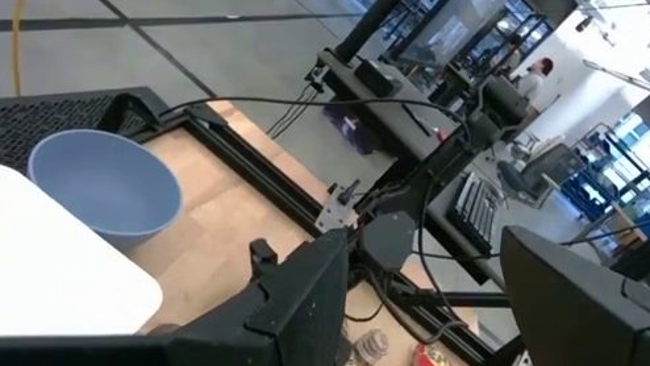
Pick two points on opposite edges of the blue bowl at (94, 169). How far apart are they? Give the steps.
Physical size ≈ 14.7 cm
Opposite edges: (51, 135), (165, 226)
Apparent size = √((165 − 51)² + (226 − 135)²) = 146 px
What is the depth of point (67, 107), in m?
0.94
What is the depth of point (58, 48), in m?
1.92
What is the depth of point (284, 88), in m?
3.33
